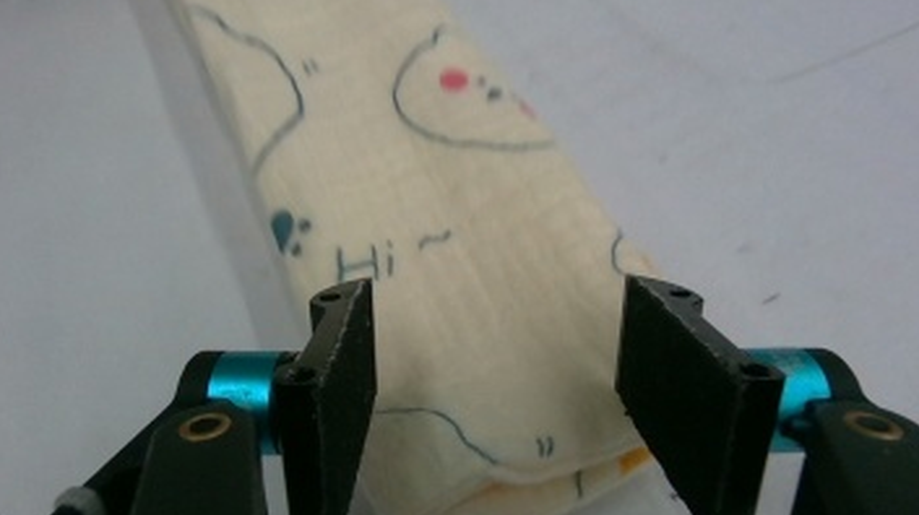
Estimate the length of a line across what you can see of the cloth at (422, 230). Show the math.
Real size ≈ 6.8 cm
Edges: (293, 282), (574, 170)
Apparent size = √((574 − 293)² + (282 − 170)²) = 302 px
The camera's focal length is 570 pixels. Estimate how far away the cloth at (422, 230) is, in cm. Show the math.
Distance = focal length × real size ÷ apparent size = 570 × 6.8 ÷ 302 = 12.8 cm
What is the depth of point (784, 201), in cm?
14.4
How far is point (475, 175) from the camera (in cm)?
13.3
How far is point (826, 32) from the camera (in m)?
0.179
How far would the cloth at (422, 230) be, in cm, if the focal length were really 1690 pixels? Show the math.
Distance = focal length × real size ÷ apparent size = 1690 × 6.8 ÷ 302 = 38.1 cm
